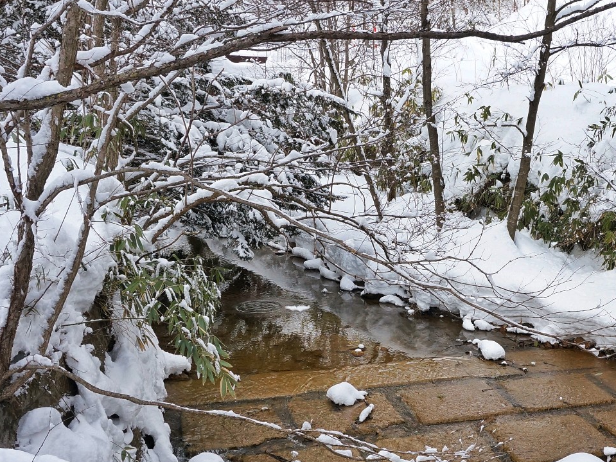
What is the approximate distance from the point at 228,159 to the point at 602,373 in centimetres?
264

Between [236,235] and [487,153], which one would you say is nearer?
[236,235]

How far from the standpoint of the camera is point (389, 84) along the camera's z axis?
22.9ft

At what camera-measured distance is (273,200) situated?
3475 millimetres

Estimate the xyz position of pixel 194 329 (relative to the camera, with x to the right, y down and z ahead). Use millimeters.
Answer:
(-468, 422, 3171)

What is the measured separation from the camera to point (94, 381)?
3.08 m

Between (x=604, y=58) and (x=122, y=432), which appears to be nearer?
(x=122, y=432)

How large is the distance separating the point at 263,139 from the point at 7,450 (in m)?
4.30

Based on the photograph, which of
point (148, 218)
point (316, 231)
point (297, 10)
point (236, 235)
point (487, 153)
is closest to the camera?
point (316, 231)

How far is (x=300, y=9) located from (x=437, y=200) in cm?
222

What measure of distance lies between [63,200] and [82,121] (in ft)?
2.37

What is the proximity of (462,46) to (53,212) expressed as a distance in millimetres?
7922

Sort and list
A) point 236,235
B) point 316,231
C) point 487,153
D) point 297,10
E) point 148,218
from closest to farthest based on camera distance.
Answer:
point 316,231 → point 148,218 → point 297,10 → point 236,235 → point 487,153

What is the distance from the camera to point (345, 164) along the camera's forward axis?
299cm

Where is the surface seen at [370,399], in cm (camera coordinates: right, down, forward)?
(34, 92, 391)

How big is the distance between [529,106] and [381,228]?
271 centimetres

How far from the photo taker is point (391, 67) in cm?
841

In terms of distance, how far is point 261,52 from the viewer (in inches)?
244

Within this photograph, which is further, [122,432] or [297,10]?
[297,10]

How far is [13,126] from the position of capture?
2687 millimetres

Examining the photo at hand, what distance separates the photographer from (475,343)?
16.7 ft

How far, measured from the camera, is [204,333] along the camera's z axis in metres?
3.24

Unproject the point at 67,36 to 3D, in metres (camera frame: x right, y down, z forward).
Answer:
(-0.81, -0.66, 2.82)
